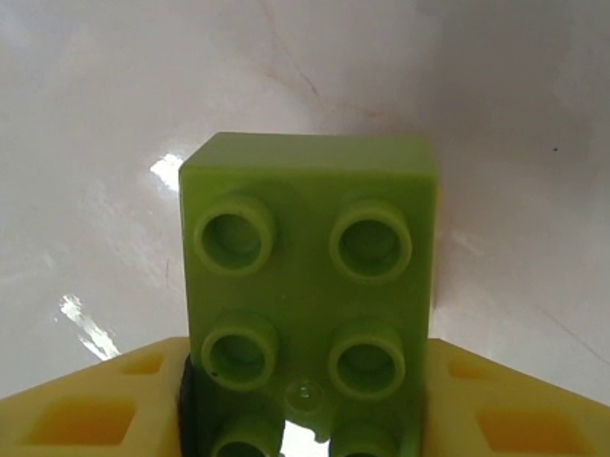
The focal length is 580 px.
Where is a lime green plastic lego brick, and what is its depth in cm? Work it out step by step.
Location: (307, 229)
Opposite edges: (189, 321), (428, 323)
Apparent size = sqrt((428 - 189)^2 + (323 - 321)^2) = 239 px
Real size ≈ 3.2 cm
Distance = focal length * real size / apparent size = 580 * 3.2 / 239 = 7.8 cm
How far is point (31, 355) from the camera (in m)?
0.176
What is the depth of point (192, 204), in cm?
7.3
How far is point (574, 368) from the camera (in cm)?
12.8
